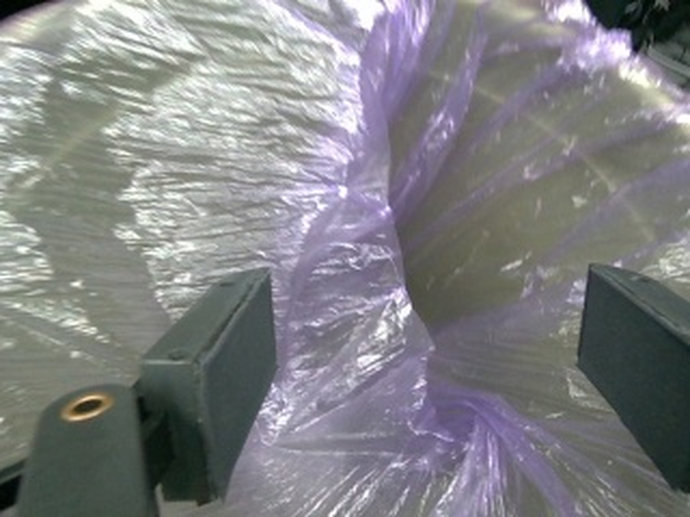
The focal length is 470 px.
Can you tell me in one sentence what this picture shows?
Two dark gripper fingers are held open over a crumpled, translucent sheet of plastic that fills most of the view.
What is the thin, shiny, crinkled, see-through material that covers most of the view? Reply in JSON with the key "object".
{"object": "plastic film"}
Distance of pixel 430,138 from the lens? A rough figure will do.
Around 177 millimetres.
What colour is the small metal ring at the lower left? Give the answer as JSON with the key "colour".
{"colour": "gold"}
